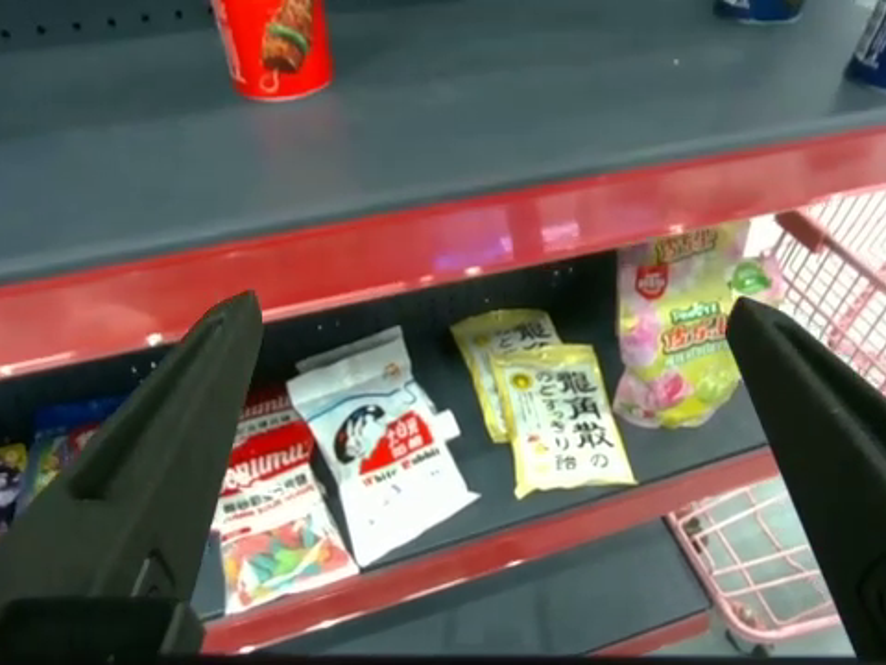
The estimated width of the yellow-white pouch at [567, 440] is 12.3 centimeters.
